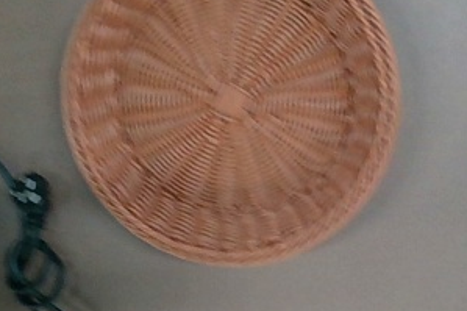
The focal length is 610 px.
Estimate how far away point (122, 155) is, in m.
0.57
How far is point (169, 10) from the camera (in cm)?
54.5
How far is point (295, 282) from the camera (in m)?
0.63
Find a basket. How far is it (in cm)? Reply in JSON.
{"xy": [231, 78], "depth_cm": 55.8}
